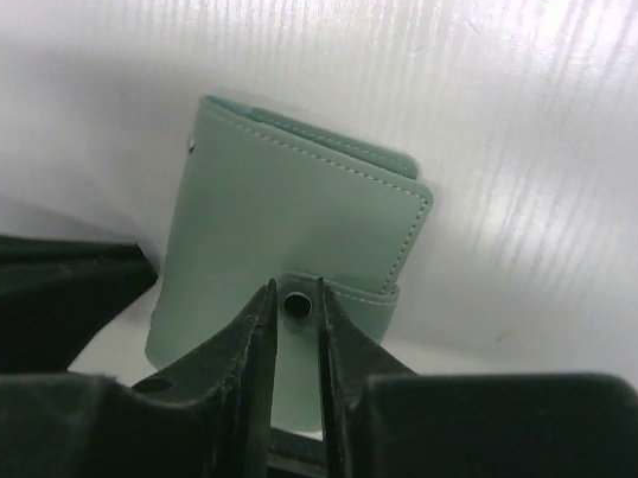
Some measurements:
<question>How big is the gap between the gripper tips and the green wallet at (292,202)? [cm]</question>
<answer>3.1 cm</answer>
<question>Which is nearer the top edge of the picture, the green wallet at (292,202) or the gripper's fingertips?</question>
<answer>the green wallet at (292,202)</answer>
